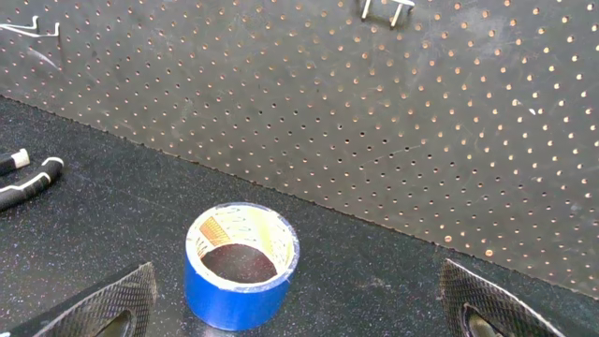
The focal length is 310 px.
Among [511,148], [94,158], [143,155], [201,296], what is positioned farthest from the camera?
[143,155]

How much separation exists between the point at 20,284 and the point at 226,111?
9.26 inches

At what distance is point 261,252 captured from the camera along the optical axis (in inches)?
11.80

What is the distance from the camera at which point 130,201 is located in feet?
1.021

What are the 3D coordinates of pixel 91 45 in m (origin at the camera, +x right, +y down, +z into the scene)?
(-0.242, -0.148, 0.356)

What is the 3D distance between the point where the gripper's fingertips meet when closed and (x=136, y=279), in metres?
0.048

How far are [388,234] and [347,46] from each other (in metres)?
0.219

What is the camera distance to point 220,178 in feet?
1.246

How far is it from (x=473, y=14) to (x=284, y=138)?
0.216m

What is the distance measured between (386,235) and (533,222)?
16.3cm

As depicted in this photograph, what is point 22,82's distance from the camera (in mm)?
393

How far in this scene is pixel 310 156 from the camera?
0.358 m

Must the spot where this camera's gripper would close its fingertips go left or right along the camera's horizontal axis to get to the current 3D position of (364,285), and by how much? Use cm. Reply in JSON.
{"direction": "right", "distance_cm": 6.4}

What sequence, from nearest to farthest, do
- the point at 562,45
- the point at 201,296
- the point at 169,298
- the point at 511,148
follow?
the point at 201,296 < the point at 169,298 < the point at 562,45 < the point at 511,148

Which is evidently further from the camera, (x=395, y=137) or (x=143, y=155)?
(x=143, y=155)

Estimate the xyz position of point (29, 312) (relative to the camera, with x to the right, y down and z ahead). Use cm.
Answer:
(-18.3, 9.6, 20.8)

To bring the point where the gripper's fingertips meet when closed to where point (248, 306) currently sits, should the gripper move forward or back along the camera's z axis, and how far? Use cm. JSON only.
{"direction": "forward", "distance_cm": 11.7}

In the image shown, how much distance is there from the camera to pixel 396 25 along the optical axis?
287 mm

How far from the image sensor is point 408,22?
0.284 meters

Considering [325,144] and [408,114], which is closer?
[408,114]

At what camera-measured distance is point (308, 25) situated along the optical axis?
0.302 m

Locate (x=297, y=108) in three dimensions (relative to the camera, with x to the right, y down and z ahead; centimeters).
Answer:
(-0.1, -7.0, 33.8)

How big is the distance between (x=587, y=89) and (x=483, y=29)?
0.112m

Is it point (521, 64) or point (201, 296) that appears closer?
point (201, 296)

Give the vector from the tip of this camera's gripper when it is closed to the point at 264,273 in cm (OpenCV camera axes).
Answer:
(-3.1, 6.4, 18.2)

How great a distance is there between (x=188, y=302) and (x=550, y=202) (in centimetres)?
37.7

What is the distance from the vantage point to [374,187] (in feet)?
1.173
